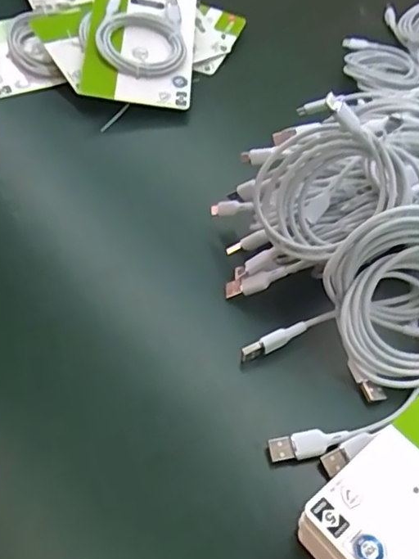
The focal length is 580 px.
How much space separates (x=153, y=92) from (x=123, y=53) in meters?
0.045

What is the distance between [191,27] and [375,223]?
0.329 meters

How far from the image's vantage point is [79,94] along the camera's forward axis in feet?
1.729

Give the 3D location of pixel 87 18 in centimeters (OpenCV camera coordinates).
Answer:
(-11.1, -24.1, 54.2)

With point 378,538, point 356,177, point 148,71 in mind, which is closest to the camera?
point 378,538

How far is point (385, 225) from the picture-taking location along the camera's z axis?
0.334 metres

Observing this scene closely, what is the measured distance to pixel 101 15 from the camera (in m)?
0.532

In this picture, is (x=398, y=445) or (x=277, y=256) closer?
(x=398, y=445)

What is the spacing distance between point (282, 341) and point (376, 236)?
0.293ft

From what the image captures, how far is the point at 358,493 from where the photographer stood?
0.914 feet

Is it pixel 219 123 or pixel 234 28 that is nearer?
pixel 219 123

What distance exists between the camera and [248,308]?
0.404m

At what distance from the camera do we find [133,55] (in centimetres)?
53.4

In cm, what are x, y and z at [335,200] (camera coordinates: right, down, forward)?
(8.2, -5.1, 37.1)

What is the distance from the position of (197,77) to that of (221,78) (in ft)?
0.096

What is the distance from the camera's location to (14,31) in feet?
1.859

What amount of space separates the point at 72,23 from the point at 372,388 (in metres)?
0.428

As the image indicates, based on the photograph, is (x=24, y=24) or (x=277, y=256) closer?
(x=277, y=256)

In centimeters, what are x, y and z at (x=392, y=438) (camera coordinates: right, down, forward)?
(9.4, 8.1, 29.6)

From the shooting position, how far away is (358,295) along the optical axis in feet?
1.162

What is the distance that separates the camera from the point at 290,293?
39.8 cm

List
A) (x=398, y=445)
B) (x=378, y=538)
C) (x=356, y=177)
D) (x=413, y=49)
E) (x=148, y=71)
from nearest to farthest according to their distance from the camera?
1. (x=378, y=538)
2. (x=398, y=445)
3. (x=356, y=177)
4. (x=148, y=71)
5. (x=413, y=49)

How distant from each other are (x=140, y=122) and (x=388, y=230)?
281mm
